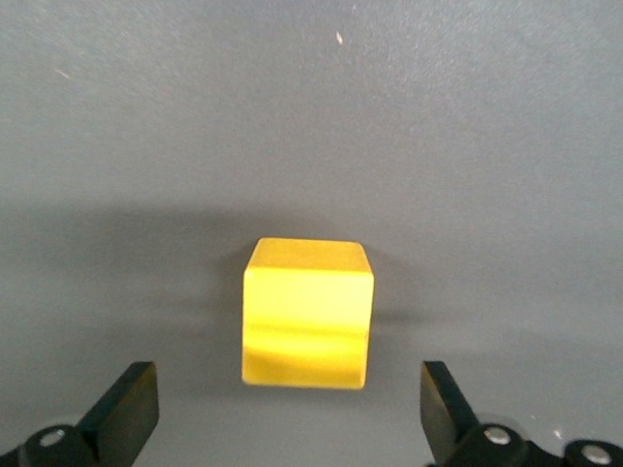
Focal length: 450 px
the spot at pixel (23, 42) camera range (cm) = 20.0
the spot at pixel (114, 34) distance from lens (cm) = 20.0
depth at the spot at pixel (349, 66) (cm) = 20.5
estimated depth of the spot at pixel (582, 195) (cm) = 22.1
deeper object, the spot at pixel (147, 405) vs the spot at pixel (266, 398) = spot at pixel (266, 398)
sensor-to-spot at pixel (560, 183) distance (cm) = 21.9
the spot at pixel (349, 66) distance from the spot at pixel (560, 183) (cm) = 11.8
